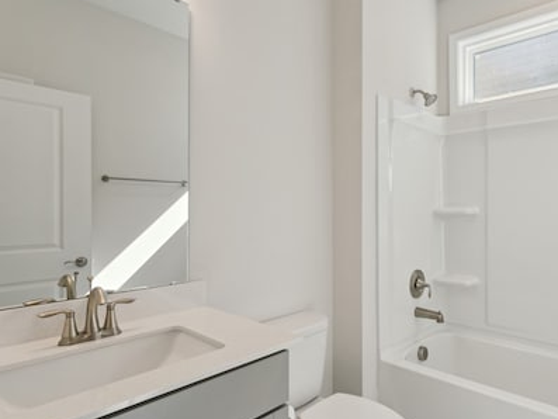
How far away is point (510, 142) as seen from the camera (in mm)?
2127

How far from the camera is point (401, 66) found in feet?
7.15

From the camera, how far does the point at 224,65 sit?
1.62m

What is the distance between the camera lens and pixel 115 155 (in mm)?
1375

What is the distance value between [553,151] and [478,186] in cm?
48

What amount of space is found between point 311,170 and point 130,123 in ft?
2.95

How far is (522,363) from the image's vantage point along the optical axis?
6.46ft

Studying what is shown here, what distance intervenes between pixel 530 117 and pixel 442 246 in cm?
99

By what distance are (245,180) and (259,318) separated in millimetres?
630

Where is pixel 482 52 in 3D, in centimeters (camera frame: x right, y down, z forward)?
(140, -108, 237)

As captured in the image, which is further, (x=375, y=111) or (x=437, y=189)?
(x=437, y=189)

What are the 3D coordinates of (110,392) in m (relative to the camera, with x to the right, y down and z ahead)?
(-0.32, 0.36, 0.80)

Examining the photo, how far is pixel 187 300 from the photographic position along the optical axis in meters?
1.48

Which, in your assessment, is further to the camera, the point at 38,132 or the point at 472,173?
the point at 472,173

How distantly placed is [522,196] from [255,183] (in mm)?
1620

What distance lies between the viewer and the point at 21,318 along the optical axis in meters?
1.18

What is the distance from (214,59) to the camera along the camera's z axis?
1.59 meters

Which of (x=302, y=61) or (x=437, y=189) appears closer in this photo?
(x=302, y=61)

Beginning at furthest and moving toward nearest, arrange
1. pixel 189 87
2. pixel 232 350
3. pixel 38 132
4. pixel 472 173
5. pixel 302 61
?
pixel 472 173 > pixel 302 61 > pixel 189 87 > pixel 38 132 > pixel 232 350

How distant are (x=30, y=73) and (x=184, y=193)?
566 millimetres

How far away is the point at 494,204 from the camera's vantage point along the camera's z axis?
7.23 feet

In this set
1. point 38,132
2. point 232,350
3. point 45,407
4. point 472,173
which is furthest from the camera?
point 472,173

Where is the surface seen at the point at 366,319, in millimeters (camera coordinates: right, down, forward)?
(470, 586, 1926)
